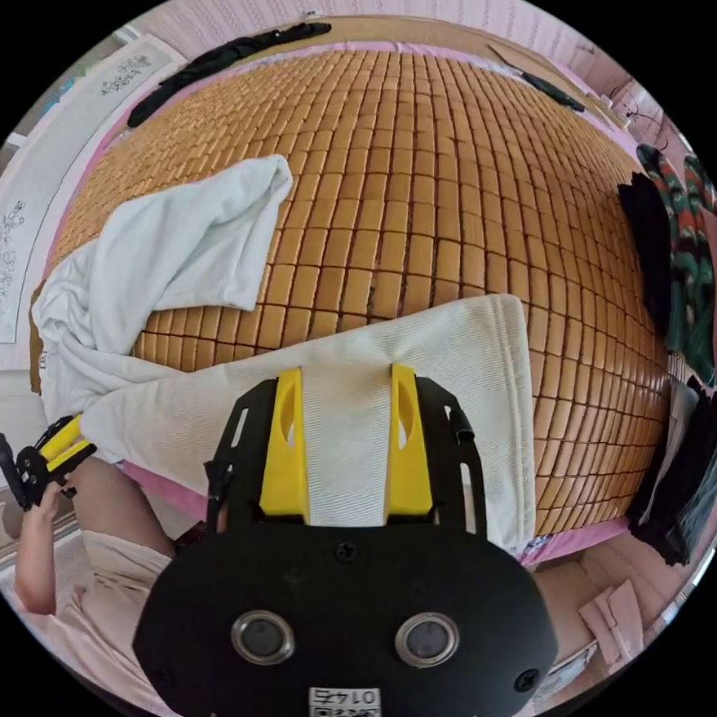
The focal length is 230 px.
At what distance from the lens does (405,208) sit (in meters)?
0.16

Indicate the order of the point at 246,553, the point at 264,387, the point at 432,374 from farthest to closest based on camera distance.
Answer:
1. the point at 432,374
2. the point at 264,387
3. the point at 246,553

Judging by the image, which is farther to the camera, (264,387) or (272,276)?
(272,276)

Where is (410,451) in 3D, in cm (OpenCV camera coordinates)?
(1.8, 3.2, 7.4)

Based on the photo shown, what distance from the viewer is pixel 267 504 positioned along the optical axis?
5.6 centimetres

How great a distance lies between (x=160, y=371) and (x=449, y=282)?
0.25 meters

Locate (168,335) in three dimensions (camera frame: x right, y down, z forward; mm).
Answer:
(-177, -24, 168)

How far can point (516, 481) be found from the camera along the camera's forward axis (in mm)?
130

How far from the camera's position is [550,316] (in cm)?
14.5

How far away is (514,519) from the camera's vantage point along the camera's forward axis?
0.13 m

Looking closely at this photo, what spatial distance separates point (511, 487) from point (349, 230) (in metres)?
0.23

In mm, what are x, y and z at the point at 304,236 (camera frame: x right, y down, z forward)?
(-42, -99, 167)

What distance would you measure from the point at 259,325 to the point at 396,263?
111 millimetres

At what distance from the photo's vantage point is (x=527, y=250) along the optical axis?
0.15 meters

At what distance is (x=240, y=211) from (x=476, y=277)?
0.663 feet

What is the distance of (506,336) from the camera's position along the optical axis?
138 millimetres

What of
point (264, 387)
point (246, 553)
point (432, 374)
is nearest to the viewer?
point (246, 553)

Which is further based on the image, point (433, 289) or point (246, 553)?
point (433, 289)

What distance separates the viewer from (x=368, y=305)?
0.16 meters

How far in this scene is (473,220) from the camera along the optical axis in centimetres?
15.7

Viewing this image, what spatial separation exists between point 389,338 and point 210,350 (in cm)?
14.2

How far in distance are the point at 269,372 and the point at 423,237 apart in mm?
150
